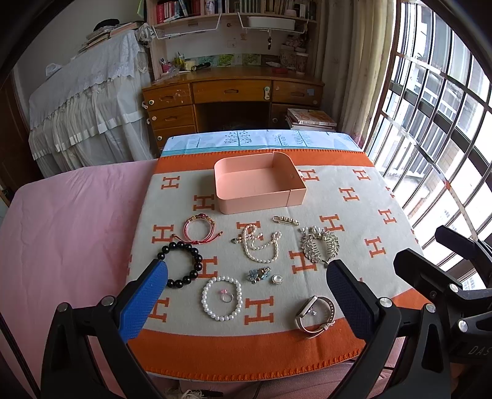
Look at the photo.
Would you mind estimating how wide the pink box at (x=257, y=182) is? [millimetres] The pink box at (x=257, y=182): about 189mm.
